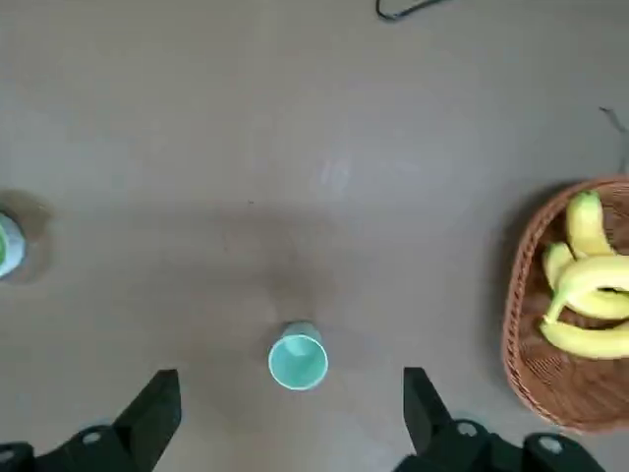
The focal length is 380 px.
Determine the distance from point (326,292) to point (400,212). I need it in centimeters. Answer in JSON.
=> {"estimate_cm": 16.1}
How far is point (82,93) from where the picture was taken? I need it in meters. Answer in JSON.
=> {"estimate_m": 0.552}
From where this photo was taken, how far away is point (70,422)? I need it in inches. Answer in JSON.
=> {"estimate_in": 24.0}
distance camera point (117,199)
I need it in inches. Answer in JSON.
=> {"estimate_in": 22.4}
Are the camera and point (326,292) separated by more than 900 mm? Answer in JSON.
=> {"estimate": false}
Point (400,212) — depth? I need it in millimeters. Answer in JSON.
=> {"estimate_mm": 558}
